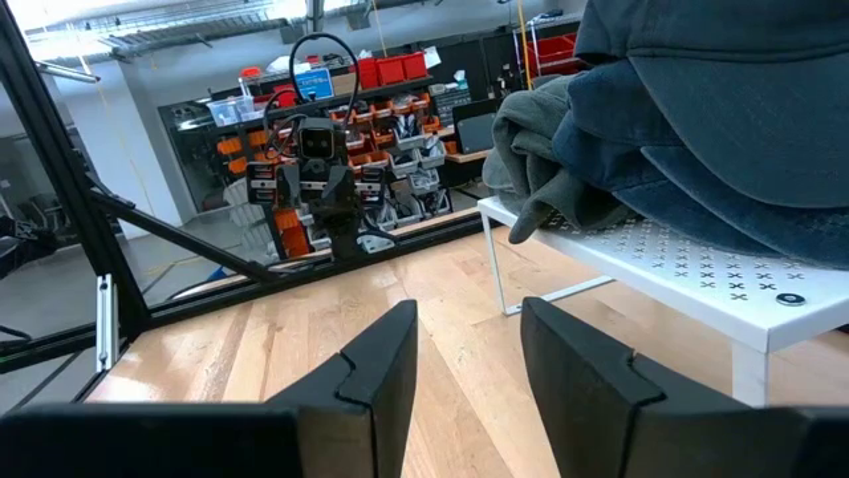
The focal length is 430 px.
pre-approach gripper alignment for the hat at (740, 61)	160 mm right, then 67 mm up
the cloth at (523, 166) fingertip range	242 mm
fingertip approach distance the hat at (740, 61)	153 mm
